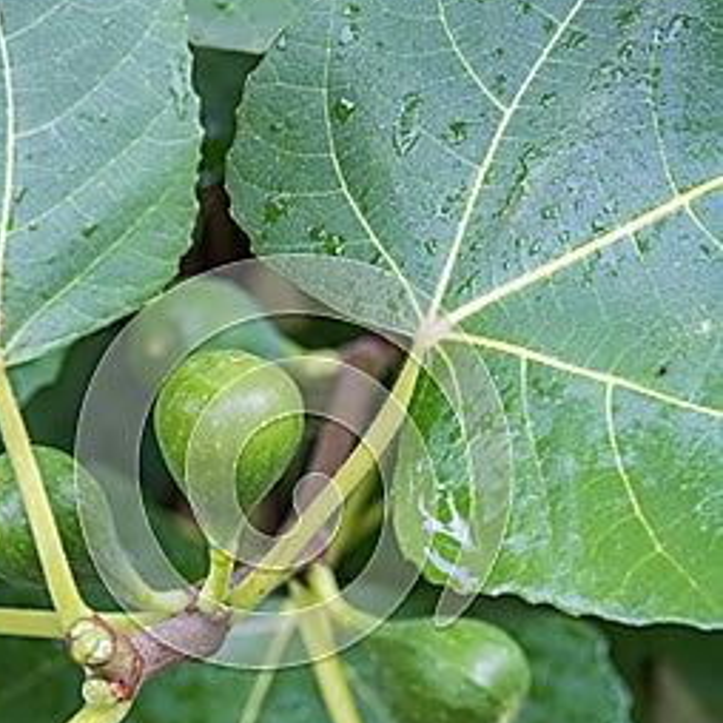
To fit around the unripe fig @ 226,434, the fingers should spread 2.9 cm.
From the lens, the unripe fig @ 226,434 is about 57.6 cm away.
